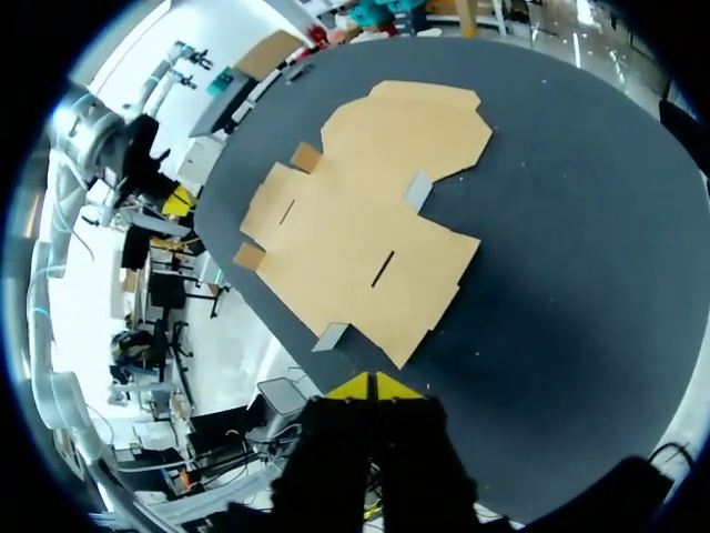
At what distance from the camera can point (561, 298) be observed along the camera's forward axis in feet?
0.537

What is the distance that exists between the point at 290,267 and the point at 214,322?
2.024 meters

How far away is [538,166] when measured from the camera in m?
0.182

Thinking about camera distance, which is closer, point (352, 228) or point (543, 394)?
point (543, 394)

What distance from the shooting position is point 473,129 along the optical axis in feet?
0.713

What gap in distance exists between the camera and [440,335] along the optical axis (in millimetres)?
213

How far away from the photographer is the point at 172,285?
1.883 meters

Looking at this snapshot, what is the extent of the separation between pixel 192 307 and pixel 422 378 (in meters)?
2.821

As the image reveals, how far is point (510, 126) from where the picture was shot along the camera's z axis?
19.8cm

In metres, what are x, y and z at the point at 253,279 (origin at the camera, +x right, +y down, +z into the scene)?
(-0.198, -0.010, 0.353)

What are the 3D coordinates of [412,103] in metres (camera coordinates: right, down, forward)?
(0.060, -0.267, 0.262)

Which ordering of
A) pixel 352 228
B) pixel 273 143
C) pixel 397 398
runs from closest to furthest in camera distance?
pixel 397 398 → pixel 352 228 → pixel 273 143

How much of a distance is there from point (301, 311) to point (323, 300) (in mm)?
38

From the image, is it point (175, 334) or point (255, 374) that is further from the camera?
point (175, 334)

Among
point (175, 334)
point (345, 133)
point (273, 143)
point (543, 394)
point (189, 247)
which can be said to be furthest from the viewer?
point (175, 334)

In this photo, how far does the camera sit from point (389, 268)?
24.4 centimetres

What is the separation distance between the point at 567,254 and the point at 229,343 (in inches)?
81.79

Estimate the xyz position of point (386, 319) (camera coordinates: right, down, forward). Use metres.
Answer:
(0.015, 0.035, 0.237)

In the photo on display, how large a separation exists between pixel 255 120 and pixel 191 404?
3172mm

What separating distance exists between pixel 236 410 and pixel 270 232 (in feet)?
4.819

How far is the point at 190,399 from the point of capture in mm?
2010

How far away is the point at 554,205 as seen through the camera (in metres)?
0.173

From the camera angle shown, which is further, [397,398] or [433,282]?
[433,282]
